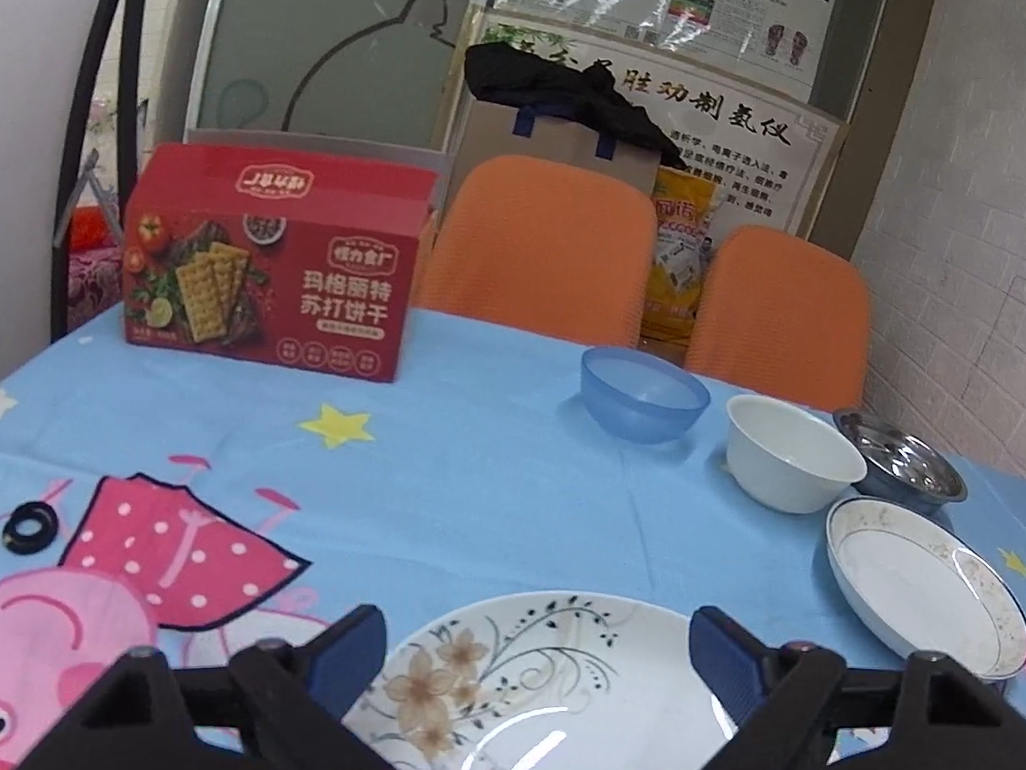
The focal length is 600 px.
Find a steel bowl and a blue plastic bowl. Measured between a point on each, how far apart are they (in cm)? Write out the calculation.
Steel bowl: at (903, 482), depth ≈ 40.1 cm
Blue plastic bowl: at (652, 414), depth ≈ 39.0 cm
Offset across the image ≈ 20.9 cm
Depth offset = 40.1 − 39.0 = 1.1 cm
Straight-line distance = √(offset across the image² + depth offset²) = √(20.9² + 1.1²) = 20.9 cm
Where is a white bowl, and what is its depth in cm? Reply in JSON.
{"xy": [775, 475], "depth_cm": 37.1}
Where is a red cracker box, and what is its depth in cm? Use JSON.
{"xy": [267, 256], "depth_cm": 34.4}
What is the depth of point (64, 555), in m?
0.201
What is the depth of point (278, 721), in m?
0.070
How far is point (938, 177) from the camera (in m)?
0.987
